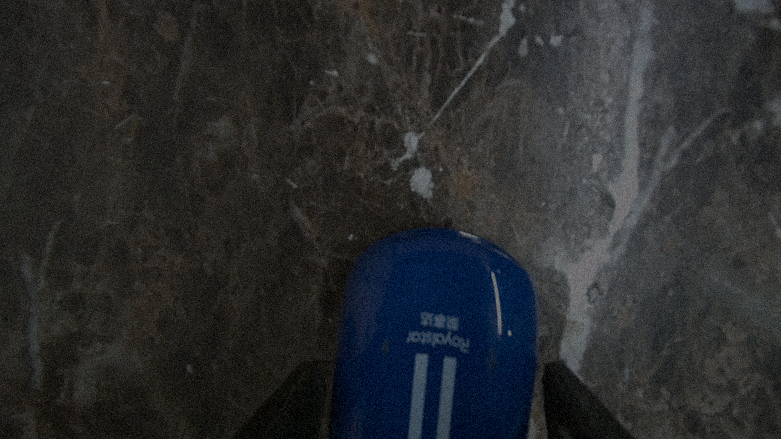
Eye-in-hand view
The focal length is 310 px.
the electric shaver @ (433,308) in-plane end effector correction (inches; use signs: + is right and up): [+0.0, +1.3]
